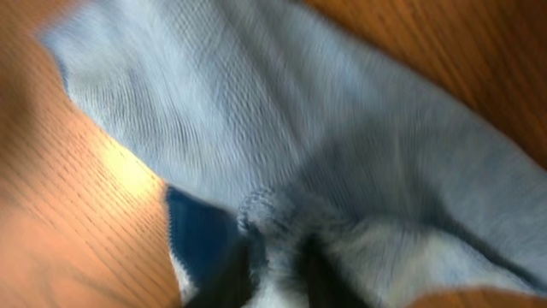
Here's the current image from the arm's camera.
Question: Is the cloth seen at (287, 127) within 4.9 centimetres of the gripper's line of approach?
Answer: Yes.

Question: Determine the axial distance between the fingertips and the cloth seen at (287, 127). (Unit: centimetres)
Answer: 8.2

